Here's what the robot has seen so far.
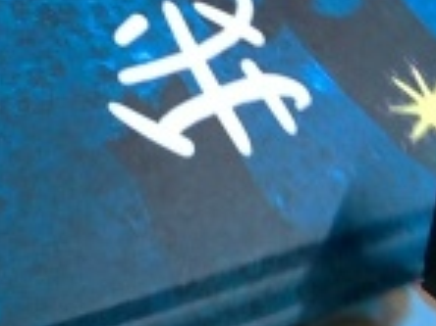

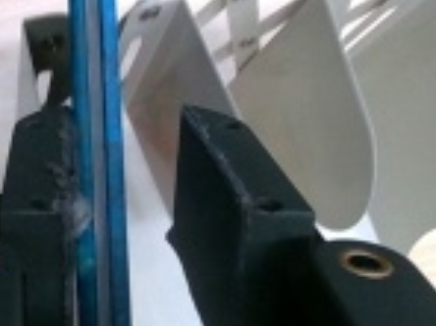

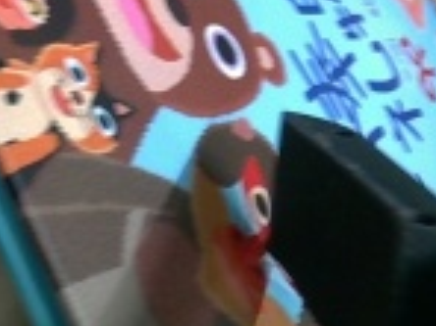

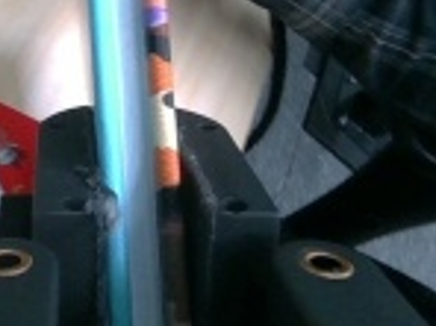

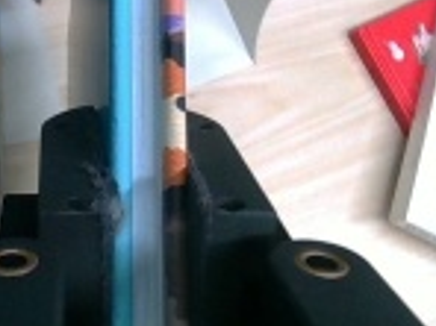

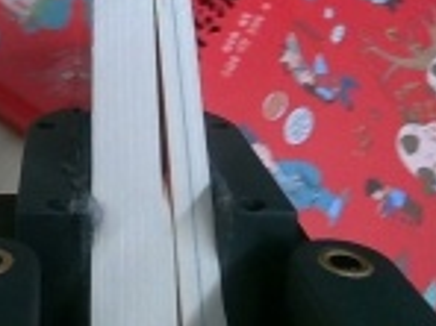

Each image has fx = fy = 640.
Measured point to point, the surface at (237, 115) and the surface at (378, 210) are 65 mm apart.
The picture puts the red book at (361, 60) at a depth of 287 mm.
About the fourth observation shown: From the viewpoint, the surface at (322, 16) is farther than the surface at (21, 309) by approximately 333 mm.
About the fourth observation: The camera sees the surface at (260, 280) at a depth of 82 mm.
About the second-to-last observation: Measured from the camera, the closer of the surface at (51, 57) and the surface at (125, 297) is the surface at (125, 297).
